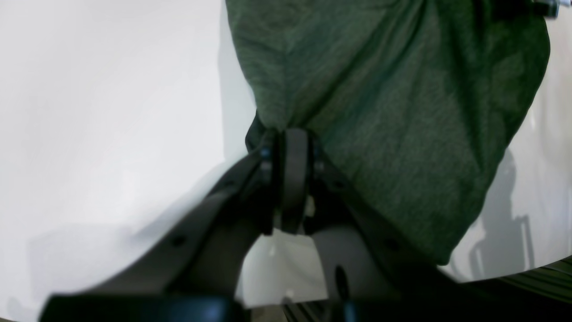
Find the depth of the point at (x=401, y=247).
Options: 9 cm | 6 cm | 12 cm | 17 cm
6 cm
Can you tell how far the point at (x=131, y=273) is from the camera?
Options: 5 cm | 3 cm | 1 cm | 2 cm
5 cm
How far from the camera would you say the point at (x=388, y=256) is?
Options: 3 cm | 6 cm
6 cm
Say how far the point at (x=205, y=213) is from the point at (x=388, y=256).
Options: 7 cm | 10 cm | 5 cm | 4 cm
5 cm
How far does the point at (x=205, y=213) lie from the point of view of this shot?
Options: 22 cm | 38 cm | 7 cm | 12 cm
7 cm
